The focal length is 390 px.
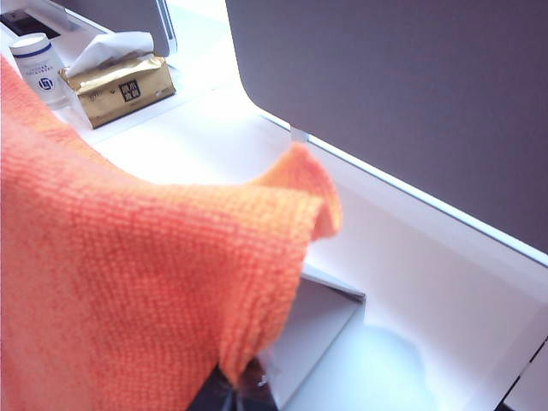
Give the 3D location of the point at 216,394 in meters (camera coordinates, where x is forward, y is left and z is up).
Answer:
(0.079, 0.013, -0.039)

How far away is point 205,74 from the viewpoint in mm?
645

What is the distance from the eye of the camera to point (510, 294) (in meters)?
0.299

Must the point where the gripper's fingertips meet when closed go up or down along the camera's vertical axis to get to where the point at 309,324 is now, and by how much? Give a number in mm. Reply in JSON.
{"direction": "down", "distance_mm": 54}

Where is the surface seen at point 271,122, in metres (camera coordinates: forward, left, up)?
(0.516, 0.009, 0.109)

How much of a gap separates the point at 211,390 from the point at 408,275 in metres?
0.271

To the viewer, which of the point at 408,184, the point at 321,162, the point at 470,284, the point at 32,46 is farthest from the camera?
the point at 32,46

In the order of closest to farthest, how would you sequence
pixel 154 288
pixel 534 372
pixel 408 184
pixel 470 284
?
pixel 154 288 → pixel 534 372 → pixel 470 284 → pixel 408 184

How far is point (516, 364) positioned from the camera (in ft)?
0.856

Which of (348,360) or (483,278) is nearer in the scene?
(348,360)

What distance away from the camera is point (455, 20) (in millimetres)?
254

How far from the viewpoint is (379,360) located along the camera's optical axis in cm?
27.4

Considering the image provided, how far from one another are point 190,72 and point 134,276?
60.5 centimetres

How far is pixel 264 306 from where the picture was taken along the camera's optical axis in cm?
9.4

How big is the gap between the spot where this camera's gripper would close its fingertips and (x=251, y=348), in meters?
0.003

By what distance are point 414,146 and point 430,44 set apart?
87 mm

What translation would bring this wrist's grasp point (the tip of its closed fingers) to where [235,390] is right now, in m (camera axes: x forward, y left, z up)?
(-0.014, 0.000, -0.002)

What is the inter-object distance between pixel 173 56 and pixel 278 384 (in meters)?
0.625

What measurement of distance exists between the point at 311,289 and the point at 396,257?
0.082 m

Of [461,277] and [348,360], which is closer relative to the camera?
[348,360]

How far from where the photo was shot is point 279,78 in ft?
1.429

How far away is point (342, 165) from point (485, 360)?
23.4 cm

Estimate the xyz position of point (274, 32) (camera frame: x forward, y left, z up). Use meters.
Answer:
(0.401, 0.005, 0.176)

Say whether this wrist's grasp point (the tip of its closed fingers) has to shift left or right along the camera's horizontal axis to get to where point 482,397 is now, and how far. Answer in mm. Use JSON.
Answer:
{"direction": "right", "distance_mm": 139}

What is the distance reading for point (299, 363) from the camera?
0.272 meters

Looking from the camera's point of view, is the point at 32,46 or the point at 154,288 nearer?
the point at 154,288

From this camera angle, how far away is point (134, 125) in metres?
0.548
